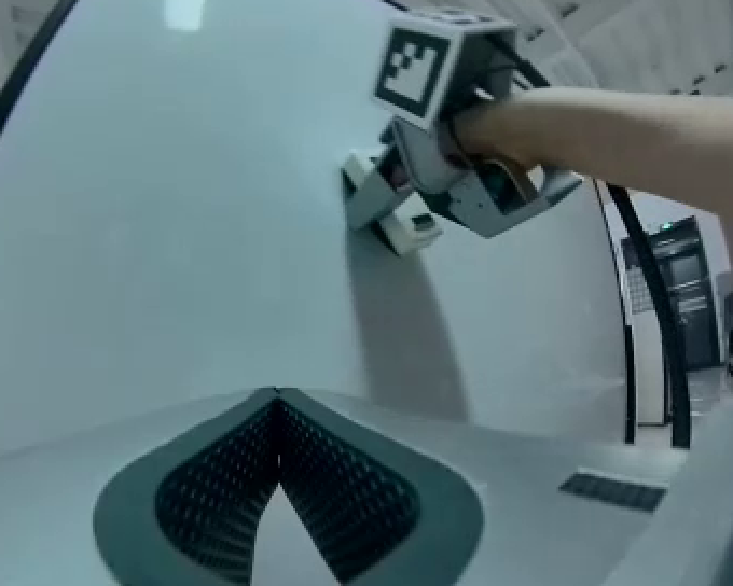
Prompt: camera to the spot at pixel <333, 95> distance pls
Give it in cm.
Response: 32.5

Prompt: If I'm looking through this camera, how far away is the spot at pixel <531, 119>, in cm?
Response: 18.0

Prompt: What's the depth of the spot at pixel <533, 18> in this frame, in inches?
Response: 59.2

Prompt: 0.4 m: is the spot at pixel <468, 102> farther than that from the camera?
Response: No.

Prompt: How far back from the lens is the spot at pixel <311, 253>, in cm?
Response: 28.8

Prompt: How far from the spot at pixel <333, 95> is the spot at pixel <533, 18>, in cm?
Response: 210.6

